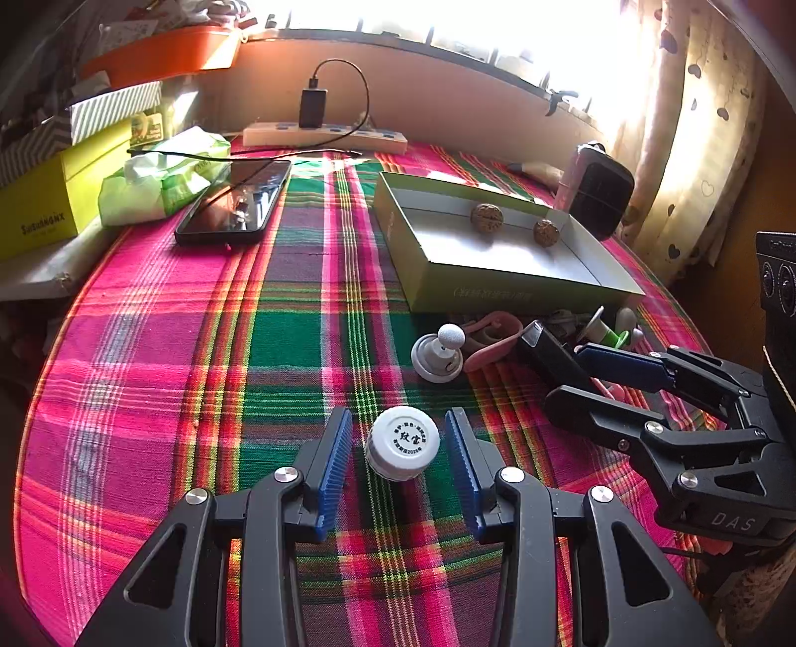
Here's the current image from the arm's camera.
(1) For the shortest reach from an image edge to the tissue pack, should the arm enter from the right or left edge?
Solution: Left.
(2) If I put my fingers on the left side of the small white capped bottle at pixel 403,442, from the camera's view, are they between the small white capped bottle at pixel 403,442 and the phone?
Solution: Yes.
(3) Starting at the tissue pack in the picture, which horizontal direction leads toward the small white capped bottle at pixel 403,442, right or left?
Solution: Right.
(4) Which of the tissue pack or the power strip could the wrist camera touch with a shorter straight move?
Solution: The tissue pack.
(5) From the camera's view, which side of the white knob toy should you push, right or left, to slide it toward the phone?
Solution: Right.
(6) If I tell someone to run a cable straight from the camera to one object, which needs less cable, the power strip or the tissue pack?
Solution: The tissue pack.
